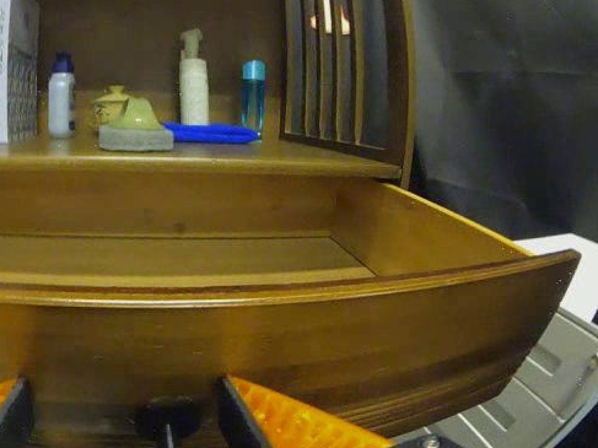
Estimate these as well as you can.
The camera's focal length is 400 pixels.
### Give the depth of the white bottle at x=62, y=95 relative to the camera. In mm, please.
442

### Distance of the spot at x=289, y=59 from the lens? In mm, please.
655

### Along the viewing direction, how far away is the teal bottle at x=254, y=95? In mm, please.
583

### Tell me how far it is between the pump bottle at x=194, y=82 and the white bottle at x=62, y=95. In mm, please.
198

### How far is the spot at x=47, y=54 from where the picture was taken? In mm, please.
511

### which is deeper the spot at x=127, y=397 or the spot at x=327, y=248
spot at x=327, y=248

